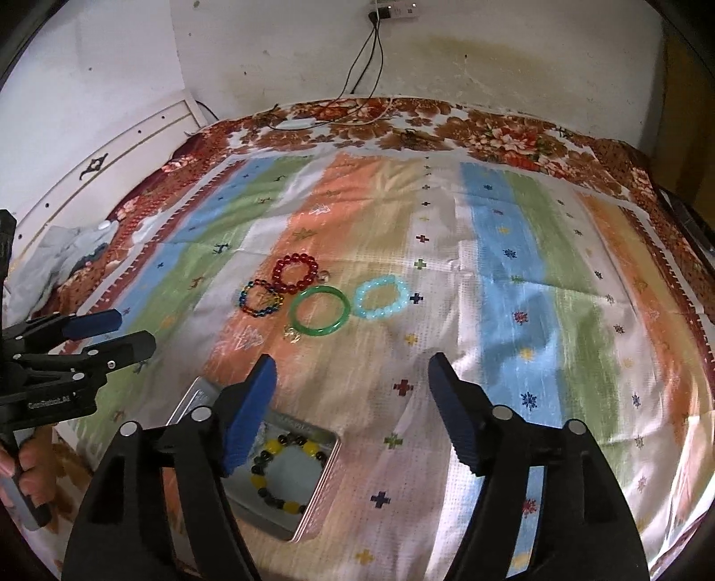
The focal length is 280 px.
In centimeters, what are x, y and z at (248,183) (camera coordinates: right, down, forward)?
(-26.8, -27.0, 60.3)

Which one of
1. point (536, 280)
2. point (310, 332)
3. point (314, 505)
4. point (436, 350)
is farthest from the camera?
point (536, 280)

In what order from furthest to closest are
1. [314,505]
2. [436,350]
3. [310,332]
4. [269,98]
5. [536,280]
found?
[269,98], [536,280], [310,332], [436,350], [314,505]

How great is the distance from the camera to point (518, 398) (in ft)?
0.768

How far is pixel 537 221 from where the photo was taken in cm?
43.1

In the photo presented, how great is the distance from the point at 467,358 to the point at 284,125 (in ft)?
3.159

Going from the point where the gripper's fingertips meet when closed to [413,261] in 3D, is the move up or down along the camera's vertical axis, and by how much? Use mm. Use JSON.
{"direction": "up", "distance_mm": 80}

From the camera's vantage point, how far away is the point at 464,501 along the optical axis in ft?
0.569

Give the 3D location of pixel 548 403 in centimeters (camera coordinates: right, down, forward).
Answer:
(20.5, 11.8, 22.5)

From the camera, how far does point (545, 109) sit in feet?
2.171

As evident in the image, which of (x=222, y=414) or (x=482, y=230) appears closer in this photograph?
(x=222, y=414)

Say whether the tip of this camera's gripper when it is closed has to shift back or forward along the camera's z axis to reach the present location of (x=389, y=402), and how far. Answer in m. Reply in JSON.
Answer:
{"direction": "forward", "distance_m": 0.122}

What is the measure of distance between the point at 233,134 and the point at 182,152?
0.746ft

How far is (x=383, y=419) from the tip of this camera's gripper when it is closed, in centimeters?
13.9

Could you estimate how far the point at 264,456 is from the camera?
21.5cm

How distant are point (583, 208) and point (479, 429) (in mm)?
690

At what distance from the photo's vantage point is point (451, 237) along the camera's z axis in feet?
1.303

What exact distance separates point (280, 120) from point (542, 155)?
92.2cm

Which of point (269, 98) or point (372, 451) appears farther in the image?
point (269, 98)

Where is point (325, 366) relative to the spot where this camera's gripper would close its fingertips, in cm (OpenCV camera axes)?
(-3.5, 4.1, 15.3)

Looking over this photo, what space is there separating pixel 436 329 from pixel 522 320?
0.385 ft

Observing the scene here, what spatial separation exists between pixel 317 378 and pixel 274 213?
13.46 inches

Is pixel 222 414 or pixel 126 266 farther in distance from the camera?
pixel 126 266

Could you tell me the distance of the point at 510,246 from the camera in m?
0.383

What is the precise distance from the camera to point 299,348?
11.81 inches

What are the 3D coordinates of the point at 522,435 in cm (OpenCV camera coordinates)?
(4.8, 4.1, 6.1)

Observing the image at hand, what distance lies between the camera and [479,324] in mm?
301
